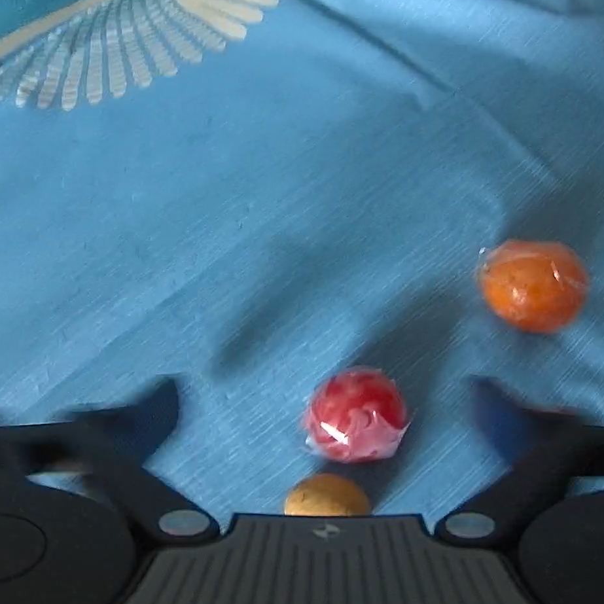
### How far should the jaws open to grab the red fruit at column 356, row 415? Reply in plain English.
Maybe 3.1 centimeters.

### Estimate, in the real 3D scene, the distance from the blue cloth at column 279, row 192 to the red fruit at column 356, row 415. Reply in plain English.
Somewhere around 10.0 centimeters.

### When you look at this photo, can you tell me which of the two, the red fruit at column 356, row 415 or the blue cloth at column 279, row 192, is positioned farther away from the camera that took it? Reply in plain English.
My answer is the blue cloth.

